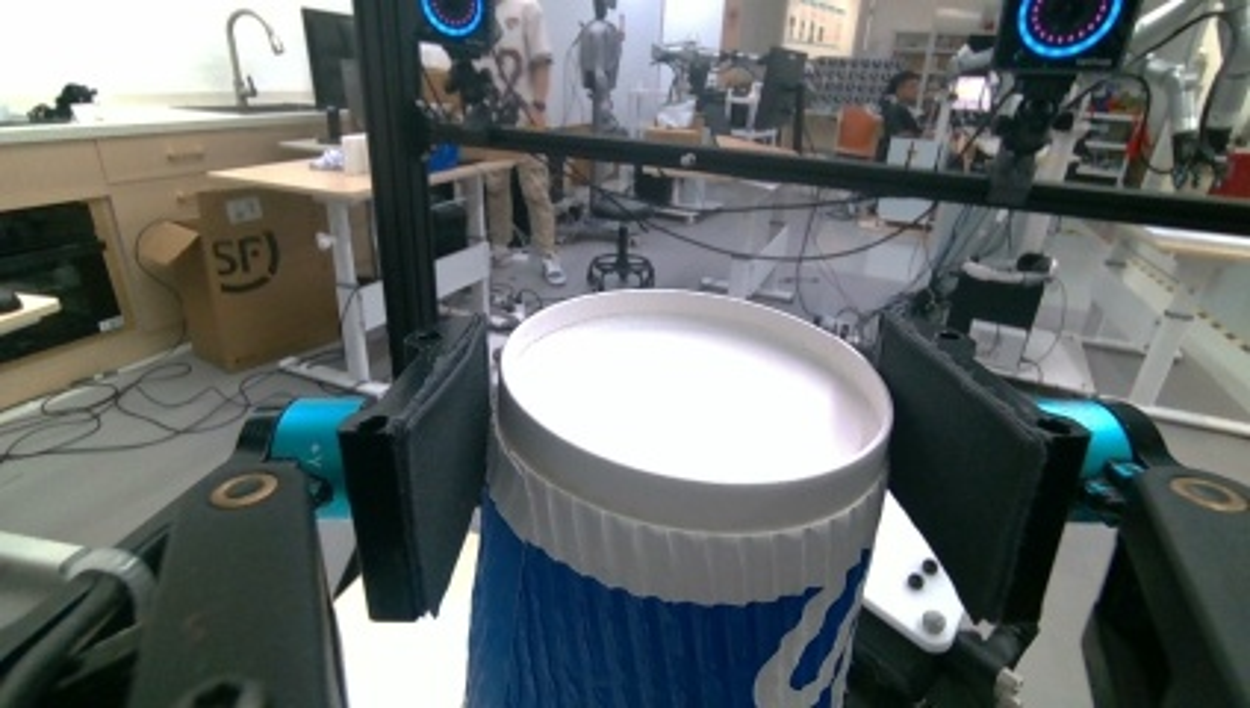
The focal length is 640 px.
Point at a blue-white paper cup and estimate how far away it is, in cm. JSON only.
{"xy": [688, 491], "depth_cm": 7.6}
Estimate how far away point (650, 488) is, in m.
0.076
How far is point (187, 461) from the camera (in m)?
1.840
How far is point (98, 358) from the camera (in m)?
2.260
